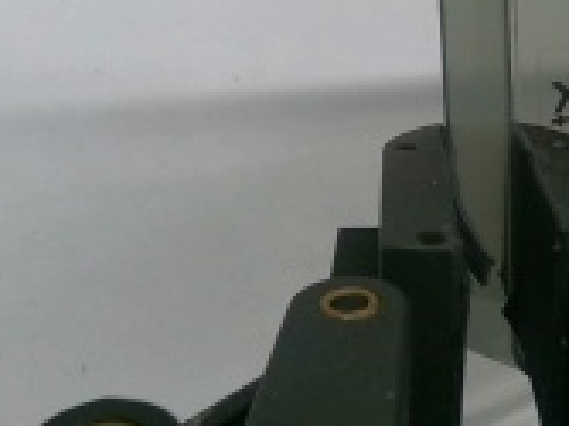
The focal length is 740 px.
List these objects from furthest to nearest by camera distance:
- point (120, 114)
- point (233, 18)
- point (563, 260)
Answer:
point (233, 18), point (120, 114), point (563, 260)

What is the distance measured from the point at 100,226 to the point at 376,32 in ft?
0.330

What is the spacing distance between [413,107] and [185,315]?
86 mm

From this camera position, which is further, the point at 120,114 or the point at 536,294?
the point at 120,114

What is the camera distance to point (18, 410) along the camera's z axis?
113 millimetres

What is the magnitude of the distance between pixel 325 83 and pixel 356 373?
125 millimetres

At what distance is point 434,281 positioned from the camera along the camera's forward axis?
0.077 metres

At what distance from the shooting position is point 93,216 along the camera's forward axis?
5.37 inches

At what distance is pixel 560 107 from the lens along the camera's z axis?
0.408 ft

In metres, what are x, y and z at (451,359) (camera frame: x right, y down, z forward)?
(0.018, 0.016, 0.078)

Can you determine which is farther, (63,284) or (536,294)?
(63,284)

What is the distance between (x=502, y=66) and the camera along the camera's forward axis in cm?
9.7

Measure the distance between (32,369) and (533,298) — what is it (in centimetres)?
7.5

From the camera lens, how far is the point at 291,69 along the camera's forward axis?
0.178m

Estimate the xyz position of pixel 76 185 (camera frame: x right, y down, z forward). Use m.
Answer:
(-0.036, -0.005, 0.139)

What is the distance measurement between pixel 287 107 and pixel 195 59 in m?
0.023

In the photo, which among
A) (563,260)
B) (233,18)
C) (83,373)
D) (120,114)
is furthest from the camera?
(233,18)

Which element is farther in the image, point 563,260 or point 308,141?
point 308,141

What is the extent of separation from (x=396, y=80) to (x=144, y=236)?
0.278 ft

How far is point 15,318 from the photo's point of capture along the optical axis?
0.121 m

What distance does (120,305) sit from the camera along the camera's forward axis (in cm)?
12.8

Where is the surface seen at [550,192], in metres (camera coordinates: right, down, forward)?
(0.030, -0.002, 0.081)

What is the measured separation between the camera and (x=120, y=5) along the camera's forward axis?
0.173 meters
